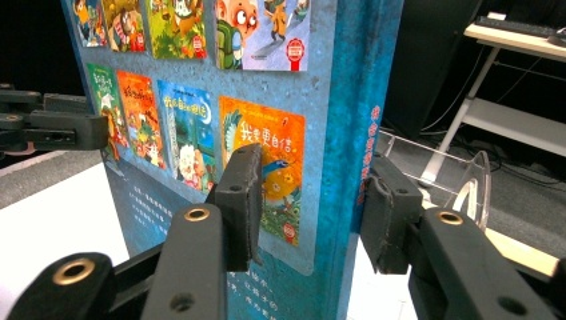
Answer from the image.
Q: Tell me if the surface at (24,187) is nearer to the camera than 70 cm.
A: No
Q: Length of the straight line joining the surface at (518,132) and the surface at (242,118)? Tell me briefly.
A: Roughly 185.6 cm.
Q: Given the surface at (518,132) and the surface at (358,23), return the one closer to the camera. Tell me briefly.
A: The surface at (358,23) sits closer.
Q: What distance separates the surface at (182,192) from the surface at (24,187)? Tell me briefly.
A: Just about 156.4 cm.
